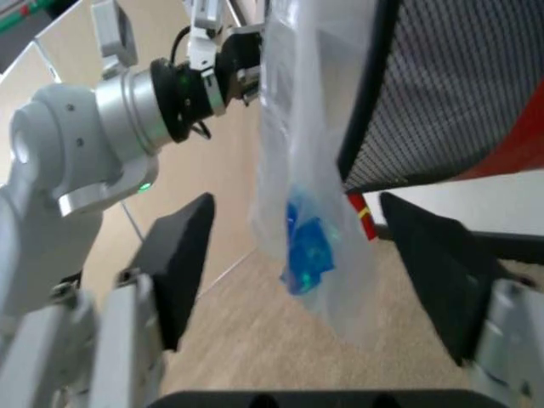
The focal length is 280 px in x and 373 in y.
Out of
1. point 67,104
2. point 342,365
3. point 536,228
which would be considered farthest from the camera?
point 342,365

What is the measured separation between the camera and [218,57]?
0.28 meters

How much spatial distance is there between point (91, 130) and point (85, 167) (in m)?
0.03

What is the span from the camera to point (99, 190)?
274mm

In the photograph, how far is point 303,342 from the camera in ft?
2.74

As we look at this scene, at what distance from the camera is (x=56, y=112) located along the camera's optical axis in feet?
0.84

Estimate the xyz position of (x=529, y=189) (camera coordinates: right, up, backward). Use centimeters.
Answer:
(46.5, 2.1, -48.9)

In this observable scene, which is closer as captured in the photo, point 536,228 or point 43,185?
point 43,185

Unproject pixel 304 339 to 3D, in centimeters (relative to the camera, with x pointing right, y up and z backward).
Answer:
(10.8, -30.9, -84.8)

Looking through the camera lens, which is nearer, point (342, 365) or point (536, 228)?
point (536, 228)

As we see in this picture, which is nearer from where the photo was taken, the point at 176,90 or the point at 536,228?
the point at 176,90

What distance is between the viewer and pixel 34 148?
25.5cm

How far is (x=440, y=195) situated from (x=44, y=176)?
0.76 meters

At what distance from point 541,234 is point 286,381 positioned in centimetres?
60.7

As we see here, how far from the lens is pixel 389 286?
0.78 metres

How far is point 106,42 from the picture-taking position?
0.28 metres

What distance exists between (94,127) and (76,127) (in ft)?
0.05

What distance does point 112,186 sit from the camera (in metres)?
0.28

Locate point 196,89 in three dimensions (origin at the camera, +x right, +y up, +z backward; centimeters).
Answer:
(-7.4, 8.8, -27.8)

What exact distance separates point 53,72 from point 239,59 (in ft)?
8.44

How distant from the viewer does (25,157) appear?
0.873 ft

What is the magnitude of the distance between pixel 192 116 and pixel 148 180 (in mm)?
70

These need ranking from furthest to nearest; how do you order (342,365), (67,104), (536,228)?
(342,365) → (536,228) → (67,104)
